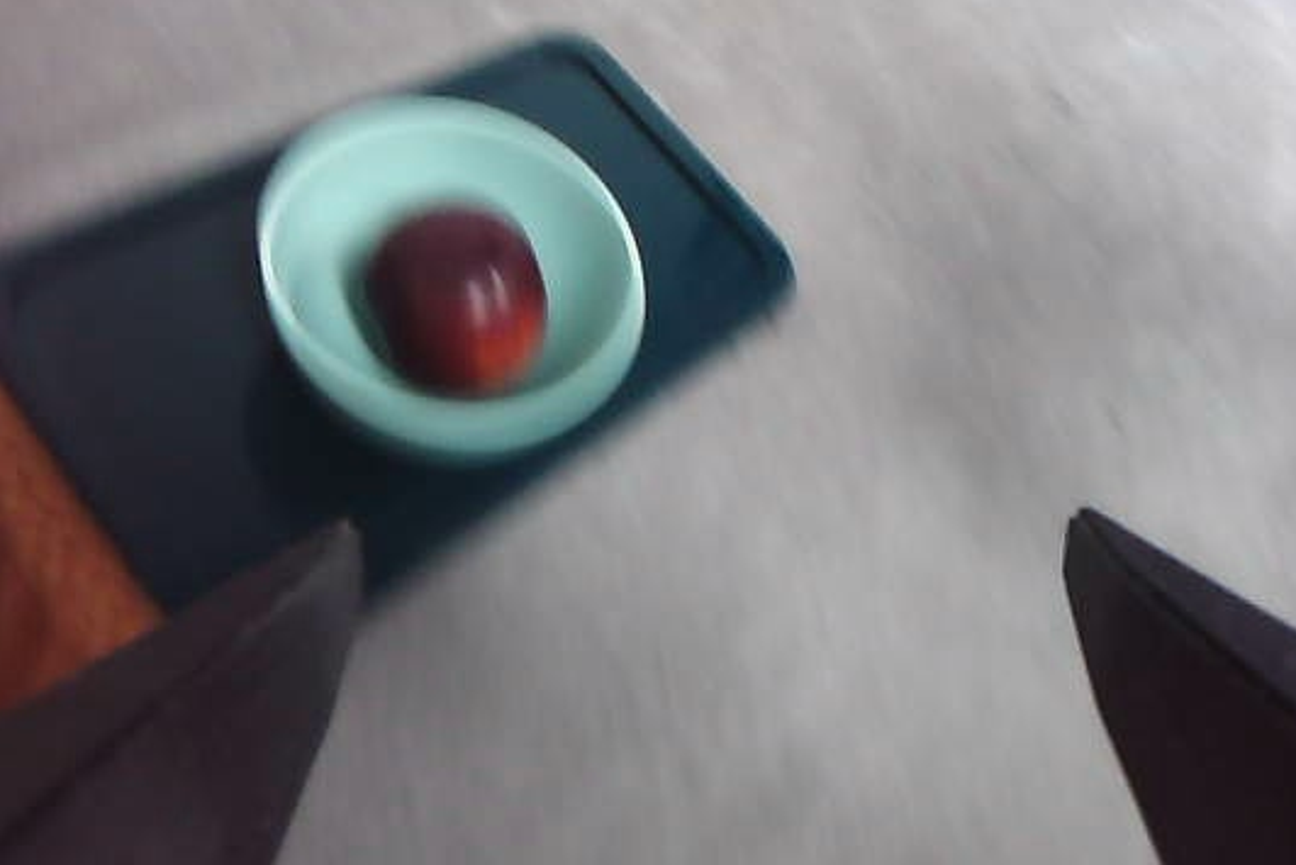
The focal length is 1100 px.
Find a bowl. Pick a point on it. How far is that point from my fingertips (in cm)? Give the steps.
Where the fingertips would meet: pixel (726, 547), depth ~ 12.3 cm
Bowl: pixel (383, 159), depth ~ 38.5 cm
Forward = object depth - fingertip depth = 38.5 - 12.3 = 26.2 cm
Right of the fingertips ~ -11.7 cm
Down from the fingertips ~ -7.2 cm
Straight-line distance = sqrt(forward**2 + right**2 + down**2) = sqrt(26.2**2 + (-11.7)**2 + (-7.2)**2) = 29.6 cm
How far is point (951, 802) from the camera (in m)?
0.379
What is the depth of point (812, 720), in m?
0.378
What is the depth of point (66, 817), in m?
0.076
